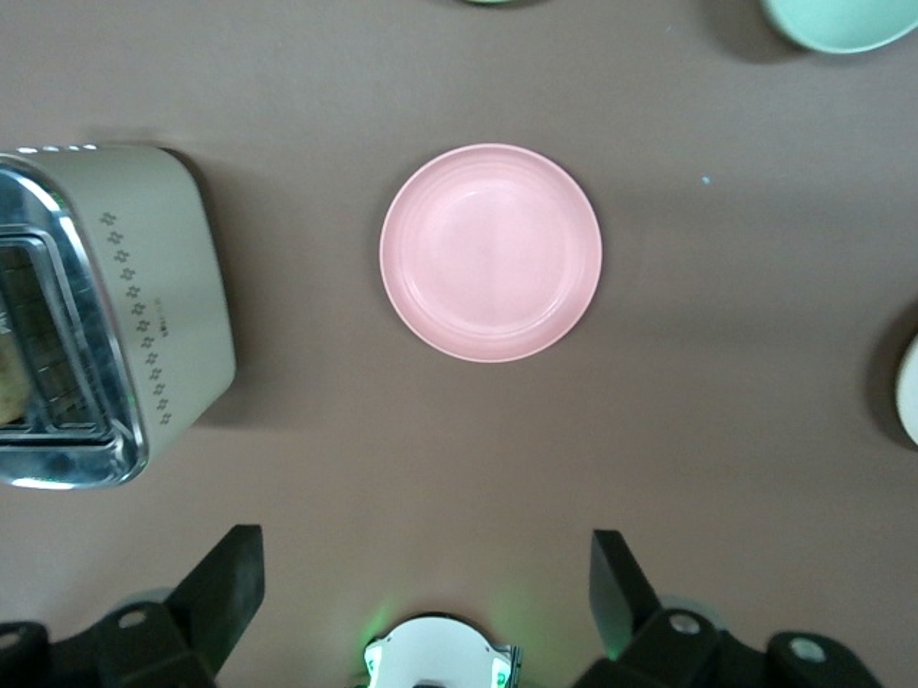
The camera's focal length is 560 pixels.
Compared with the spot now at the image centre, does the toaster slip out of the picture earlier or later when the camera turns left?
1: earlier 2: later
2: later
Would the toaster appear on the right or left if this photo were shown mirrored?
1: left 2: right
2: right
